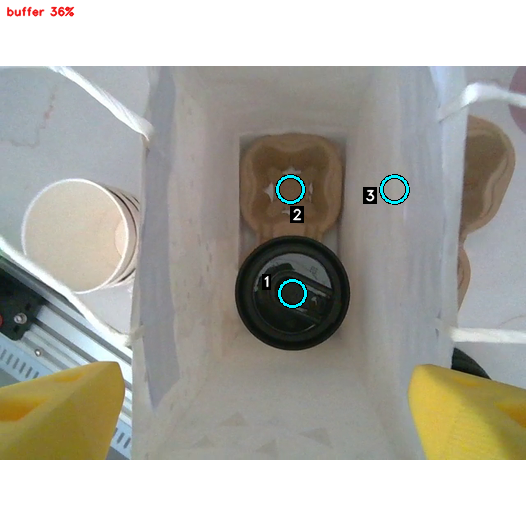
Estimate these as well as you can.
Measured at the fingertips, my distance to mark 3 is 12.3 cm.
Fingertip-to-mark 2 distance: 30.6 cm.
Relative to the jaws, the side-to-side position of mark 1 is 2.1 cm right.
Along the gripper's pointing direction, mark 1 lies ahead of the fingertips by 13.5 cm.
